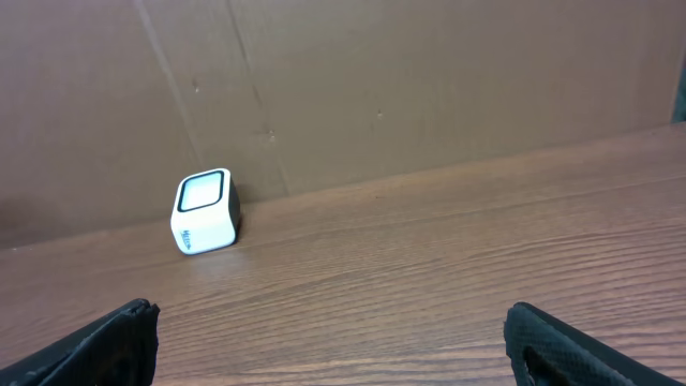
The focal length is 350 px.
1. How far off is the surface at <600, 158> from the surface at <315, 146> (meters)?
Just about 0.452 m.
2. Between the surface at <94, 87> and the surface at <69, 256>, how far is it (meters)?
Close to 0.313 m.
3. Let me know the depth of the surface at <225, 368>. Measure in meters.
The surface at <225, 368> sits about 0.325 m away.
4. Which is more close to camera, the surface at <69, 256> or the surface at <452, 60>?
Closer: the surface at <452, 60>
